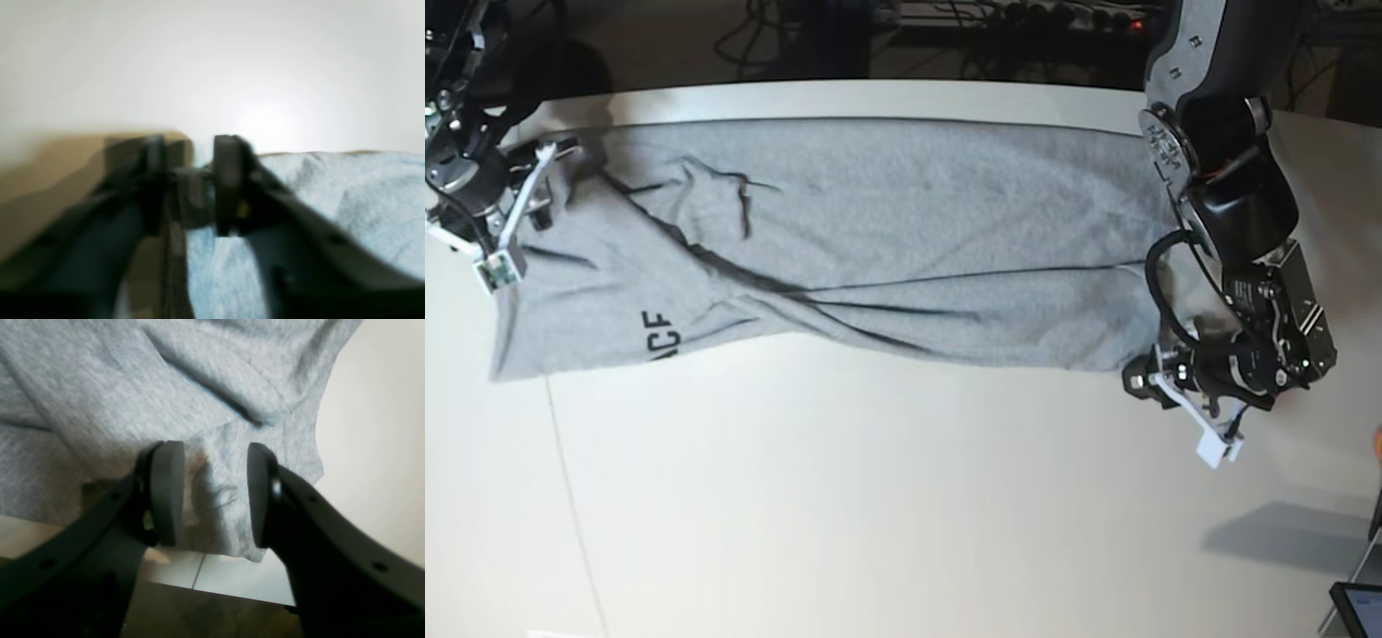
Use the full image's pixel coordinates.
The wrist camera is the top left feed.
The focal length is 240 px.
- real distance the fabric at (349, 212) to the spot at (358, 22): 12.2 centimetres.
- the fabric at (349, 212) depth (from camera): 15.5 centimetres.
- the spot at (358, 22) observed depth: 16.2 centimetres.
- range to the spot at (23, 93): 9.5 centimetres.
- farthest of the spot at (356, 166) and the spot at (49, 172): The spot at (356, 166).
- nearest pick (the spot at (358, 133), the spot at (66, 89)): The spot at (66, 89).
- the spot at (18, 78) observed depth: 9.4 centimetres.
